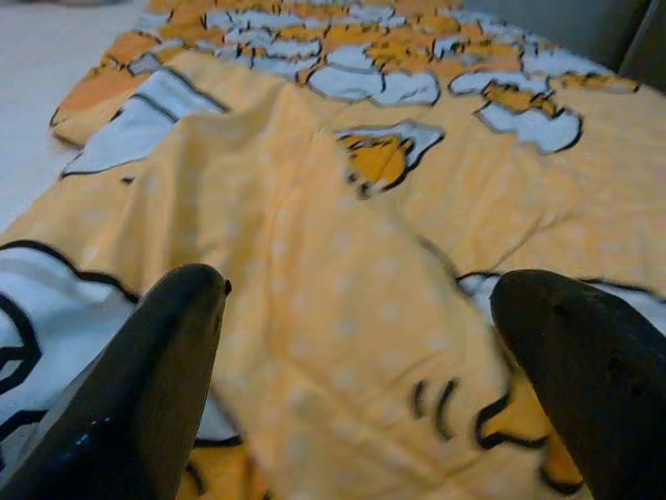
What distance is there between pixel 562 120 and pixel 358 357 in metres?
0.410

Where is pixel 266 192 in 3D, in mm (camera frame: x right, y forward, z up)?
(-48, 307, 41)

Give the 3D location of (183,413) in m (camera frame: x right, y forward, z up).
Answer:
(-0.026, 0.075, -0.029)

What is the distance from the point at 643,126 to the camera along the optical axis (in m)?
0.476

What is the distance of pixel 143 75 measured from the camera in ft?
1.839

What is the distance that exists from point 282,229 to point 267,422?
4.69 inches

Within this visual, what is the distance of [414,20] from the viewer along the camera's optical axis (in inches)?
34.68

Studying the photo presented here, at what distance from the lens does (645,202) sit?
1.186ft

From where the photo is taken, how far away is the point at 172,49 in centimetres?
66.1

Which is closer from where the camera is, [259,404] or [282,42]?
[259,404]

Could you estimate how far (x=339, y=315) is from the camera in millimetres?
233

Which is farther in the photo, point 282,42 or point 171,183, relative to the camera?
point 282,42

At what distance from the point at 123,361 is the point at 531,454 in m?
0.204

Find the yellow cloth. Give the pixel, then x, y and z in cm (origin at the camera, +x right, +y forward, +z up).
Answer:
(343,259), at (0.6, 24.7, -0.7)

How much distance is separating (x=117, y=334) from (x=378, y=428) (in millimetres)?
171

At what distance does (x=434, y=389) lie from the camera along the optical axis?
213mm

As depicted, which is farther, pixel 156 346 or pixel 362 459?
pixel 362 459

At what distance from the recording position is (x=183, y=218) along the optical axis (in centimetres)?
27.7
